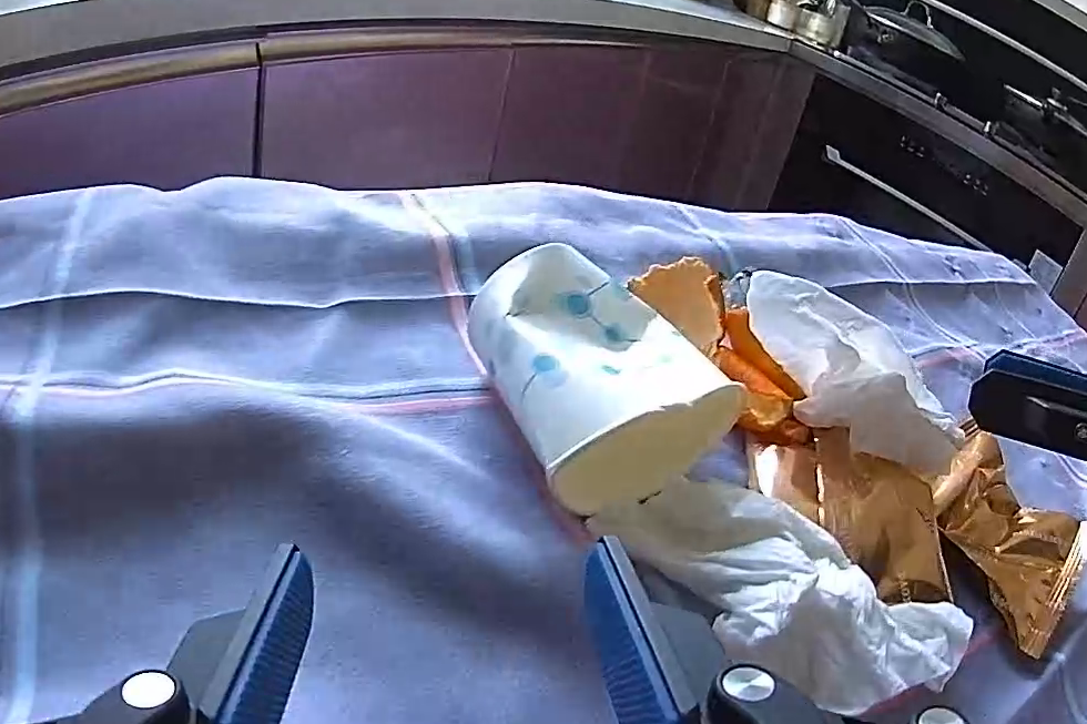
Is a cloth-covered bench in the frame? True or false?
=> true
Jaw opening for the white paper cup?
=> around 9.0 centimetres
